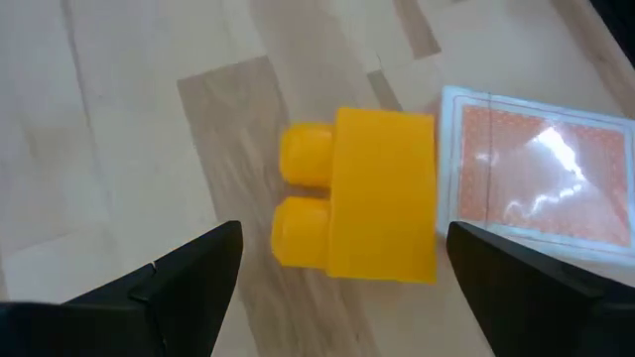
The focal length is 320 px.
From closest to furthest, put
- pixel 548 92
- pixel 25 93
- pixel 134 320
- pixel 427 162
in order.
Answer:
pixel 134 320
pixel 427 162
pixel 25 93
pixel 548 92

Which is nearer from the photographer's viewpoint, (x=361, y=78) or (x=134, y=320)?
(x=134, y=320)

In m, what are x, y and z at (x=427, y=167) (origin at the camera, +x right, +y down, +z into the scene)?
(0.042, -0.006, 0.124)

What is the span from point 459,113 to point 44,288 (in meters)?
0.192

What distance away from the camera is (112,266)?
0.135 meters

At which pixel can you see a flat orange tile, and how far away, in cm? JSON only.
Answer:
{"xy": [536, 178], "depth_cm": 14.5}

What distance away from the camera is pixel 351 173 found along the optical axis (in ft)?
0.398

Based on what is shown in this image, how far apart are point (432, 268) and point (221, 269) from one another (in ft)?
0.243

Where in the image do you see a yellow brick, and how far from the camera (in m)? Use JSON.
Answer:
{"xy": [361, 193], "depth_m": 0.120}

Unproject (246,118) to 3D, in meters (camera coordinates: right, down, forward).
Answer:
(-0.035, -0.031, 0.155)

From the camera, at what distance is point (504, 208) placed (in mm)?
142

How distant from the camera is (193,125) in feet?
0.500

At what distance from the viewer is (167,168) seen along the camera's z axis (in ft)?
0.481

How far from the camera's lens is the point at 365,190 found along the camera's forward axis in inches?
4.72

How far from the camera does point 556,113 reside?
150 millimetres

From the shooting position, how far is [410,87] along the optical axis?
166 millimetres

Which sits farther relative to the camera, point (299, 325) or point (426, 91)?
point (426, 91)

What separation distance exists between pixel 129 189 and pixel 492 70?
192mm

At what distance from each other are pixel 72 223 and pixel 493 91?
21.2 cm
